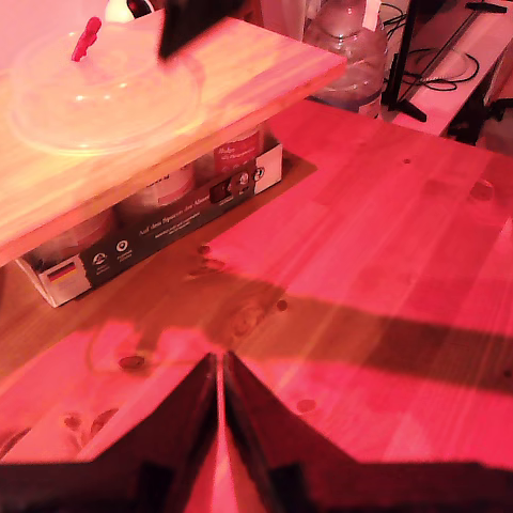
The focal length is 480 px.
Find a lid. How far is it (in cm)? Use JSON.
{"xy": [108, 102], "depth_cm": 44.1}
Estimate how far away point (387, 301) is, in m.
0.463
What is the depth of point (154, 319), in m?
0.472
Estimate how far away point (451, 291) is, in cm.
46.5
